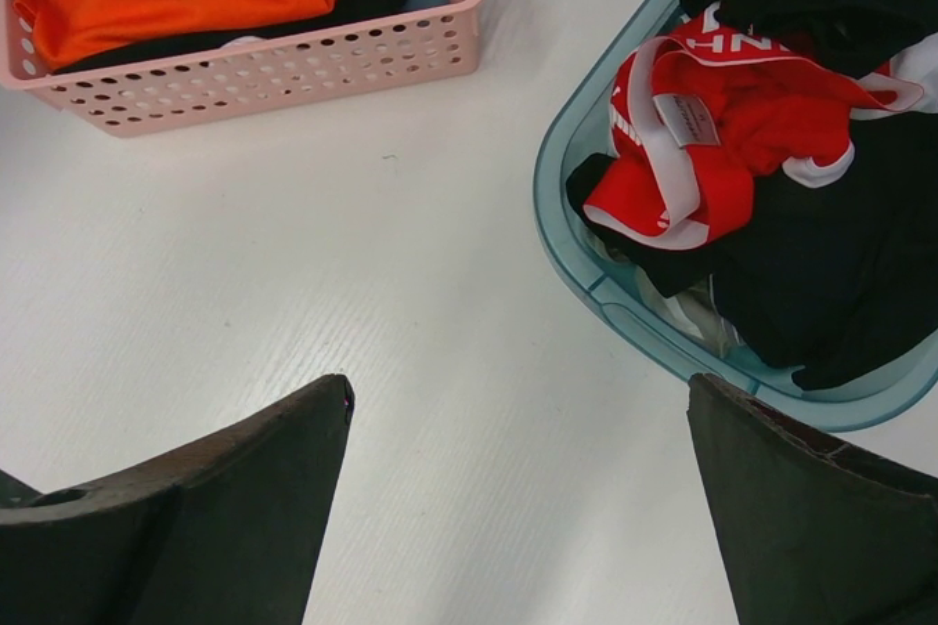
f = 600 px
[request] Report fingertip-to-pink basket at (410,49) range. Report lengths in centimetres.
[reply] 30.8
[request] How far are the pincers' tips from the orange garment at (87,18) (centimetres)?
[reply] 39.3
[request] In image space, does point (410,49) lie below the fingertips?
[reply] no
